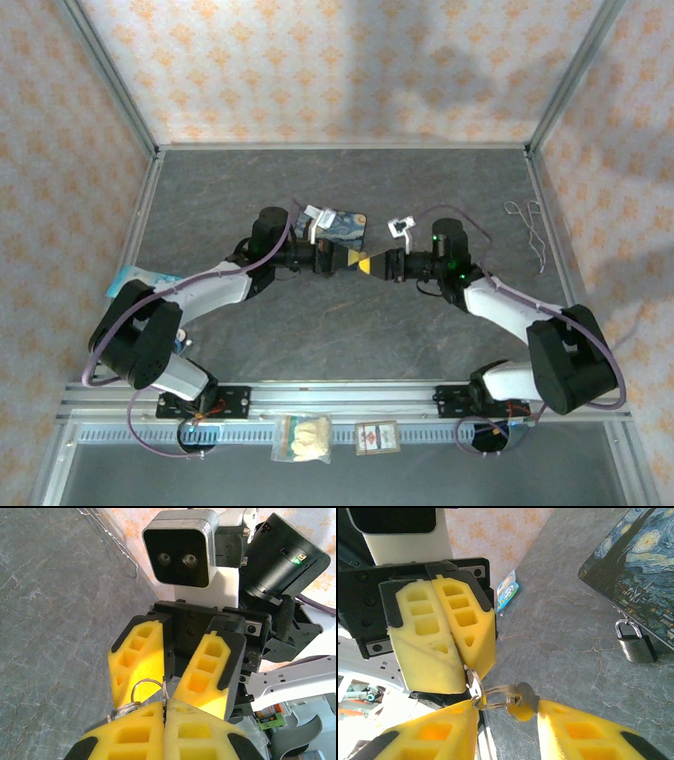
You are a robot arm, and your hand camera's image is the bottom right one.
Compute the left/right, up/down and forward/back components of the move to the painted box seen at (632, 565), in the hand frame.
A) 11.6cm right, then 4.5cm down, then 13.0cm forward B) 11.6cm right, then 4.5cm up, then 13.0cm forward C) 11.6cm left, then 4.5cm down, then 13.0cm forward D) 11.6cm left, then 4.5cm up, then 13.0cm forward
B
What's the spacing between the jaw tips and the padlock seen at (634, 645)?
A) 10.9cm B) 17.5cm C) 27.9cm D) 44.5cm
B
